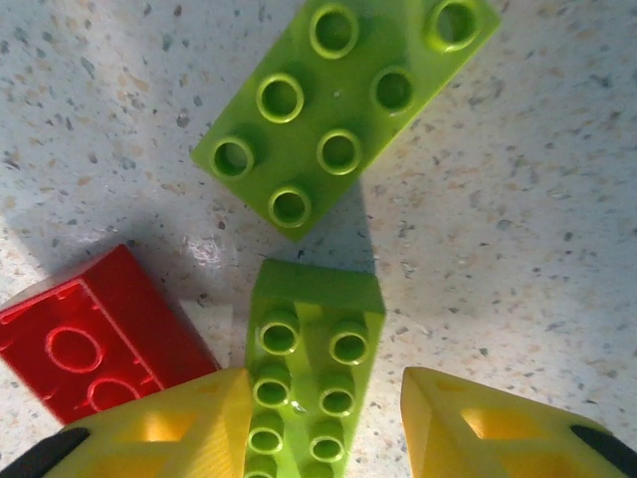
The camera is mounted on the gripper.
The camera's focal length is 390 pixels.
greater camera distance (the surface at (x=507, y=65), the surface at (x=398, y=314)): the surface at (x=398, y=314)
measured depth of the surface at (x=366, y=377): 9.3 centimeters
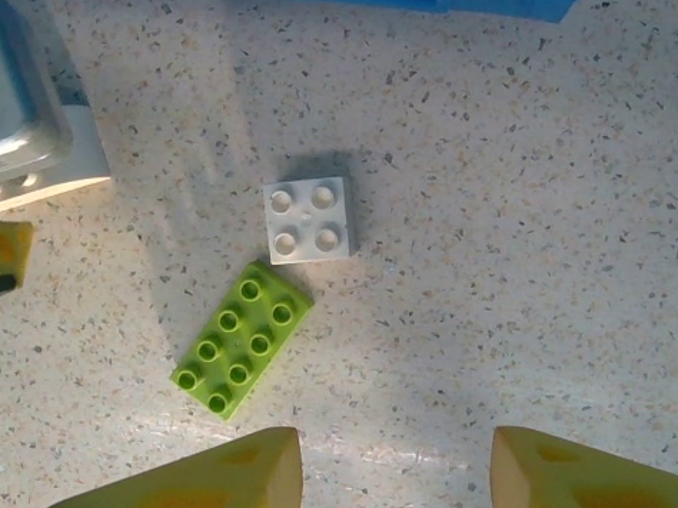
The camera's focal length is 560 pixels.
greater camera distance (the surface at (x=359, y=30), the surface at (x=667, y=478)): the surface at (x=359, y=30)
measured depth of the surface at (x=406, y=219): 22.9 centimeters
